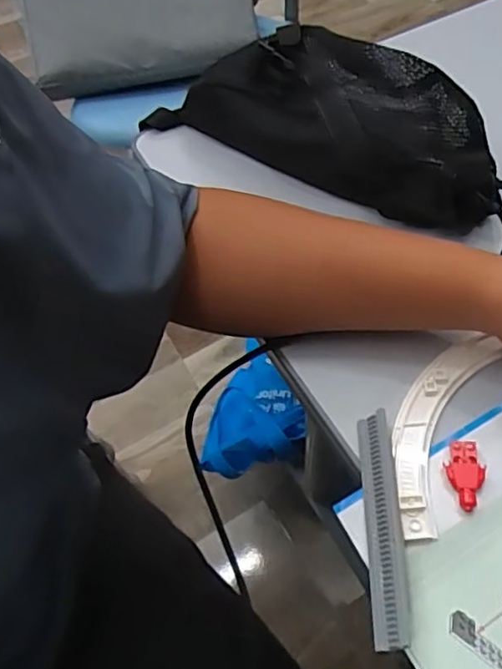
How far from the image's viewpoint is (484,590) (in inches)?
13.01

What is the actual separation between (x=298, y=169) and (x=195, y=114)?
0.11 m

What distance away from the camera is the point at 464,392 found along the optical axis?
391mm

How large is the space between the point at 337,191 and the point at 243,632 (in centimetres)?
38.2

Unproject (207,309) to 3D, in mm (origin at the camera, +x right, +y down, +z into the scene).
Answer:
(-29, -18, 414)

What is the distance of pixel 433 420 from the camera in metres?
0.38

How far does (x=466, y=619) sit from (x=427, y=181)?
0.28m

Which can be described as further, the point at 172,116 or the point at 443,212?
the point at 172,116

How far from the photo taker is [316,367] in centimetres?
41.8

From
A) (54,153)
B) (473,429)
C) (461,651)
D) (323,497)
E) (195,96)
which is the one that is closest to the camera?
(54,153)

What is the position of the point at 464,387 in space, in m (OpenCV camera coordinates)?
(0.140, 0.035, 0.392)

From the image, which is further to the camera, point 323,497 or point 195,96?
point 323,497

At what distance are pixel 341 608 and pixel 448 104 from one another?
2.383 feet

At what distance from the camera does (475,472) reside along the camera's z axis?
357 millimetres

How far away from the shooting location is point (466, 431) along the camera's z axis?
0.38m

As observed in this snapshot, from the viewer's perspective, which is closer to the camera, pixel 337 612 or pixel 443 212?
pixel 443 212

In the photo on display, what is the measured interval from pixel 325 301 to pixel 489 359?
118 millimetres

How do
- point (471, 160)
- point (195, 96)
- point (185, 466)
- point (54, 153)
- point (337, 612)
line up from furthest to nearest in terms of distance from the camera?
point (185, 466), point (337, 612), point (195, 96), point (471, 160), point (54, 153)

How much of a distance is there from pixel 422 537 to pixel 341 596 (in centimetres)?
62.3

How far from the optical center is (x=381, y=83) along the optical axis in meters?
0.45

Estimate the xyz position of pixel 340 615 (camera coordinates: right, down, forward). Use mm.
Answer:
(129, 398, 897)

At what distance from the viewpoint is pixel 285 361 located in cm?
41.8

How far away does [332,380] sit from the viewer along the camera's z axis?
16.33 inches
